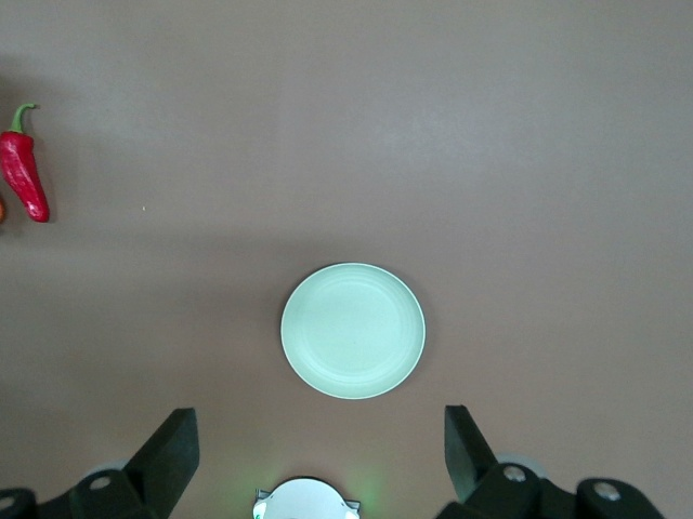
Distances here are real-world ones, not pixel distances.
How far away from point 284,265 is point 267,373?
0.186 meters

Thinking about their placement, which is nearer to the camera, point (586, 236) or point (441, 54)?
point (441, 54)

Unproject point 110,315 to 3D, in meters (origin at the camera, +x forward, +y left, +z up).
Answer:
(0.683, 0.391, -0.089)

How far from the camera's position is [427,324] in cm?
66.2

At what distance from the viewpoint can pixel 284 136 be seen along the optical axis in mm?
614

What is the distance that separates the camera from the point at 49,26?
597 millimetres

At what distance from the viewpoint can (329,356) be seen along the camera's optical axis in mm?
673

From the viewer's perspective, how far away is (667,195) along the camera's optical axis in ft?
1.989

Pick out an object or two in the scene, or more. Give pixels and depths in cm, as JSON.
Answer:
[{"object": "green plate", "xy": [352, 330], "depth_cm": 66.4}, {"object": "chili", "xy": [25, 174], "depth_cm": 60.6}]

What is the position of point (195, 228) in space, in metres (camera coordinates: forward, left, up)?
(0.647, 0.238, 0.051)

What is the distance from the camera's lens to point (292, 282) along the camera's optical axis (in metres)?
0.658

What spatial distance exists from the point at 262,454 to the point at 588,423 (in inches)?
21.67

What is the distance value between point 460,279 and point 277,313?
0.292m

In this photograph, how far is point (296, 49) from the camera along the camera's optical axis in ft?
1.932

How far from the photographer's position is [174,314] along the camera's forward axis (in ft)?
2.223

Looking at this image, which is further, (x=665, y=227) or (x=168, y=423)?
(x=665, y=227)

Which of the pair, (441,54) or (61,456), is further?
(61,456)

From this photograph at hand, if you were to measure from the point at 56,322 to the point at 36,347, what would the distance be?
6.2 cm
